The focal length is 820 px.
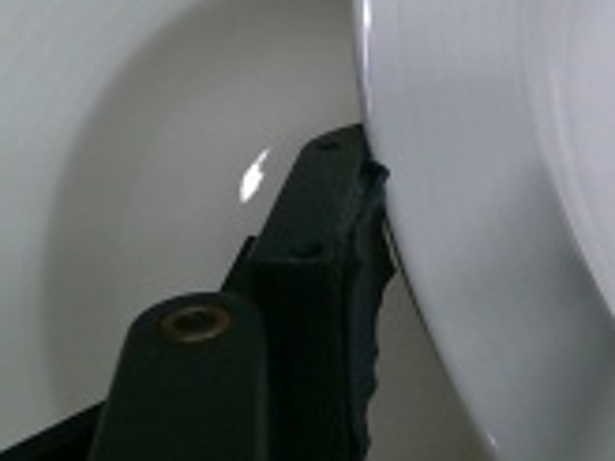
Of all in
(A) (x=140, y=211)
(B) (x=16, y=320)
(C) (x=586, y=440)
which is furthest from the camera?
(A) (x=140, y=211)

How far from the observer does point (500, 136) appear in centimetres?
9.8

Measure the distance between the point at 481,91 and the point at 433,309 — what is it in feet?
0.091

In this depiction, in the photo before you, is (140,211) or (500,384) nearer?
(500,384)

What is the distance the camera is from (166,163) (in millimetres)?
167

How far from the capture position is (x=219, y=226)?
17.2 cm

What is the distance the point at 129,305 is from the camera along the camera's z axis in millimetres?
156

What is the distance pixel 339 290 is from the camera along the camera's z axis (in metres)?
0.076

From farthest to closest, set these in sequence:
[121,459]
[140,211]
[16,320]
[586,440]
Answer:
1. [140,211]
2. [16,320]
3. [586,440]
4. [121,459]

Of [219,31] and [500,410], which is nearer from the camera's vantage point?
[500,410]

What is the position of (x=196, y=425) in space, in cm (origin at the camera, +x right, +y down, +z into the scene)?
(-0.8, 1.4, 6.2)

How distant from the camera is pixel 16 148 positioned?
0.141 meters

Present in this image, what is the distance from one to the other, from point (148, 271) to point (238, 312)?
9.1cm

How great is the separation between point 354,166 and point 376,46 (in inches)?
0.61

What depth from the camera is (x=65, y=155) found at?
0.145 metres

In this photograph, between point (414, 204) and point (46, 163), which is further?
point (46, 163)

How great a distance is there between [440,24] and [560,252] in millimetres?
32

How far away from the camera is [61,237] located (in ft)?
0.470

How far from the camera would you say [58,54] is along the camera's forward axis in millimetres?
148

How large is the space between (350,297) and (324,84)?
0.393 ft

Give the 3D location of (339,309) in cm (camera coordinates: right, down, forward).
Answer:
(0.3, 0.7, 7.6)

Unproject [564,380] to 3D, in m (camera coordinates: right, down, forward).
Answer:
(0.029, 0.017, 0.089)
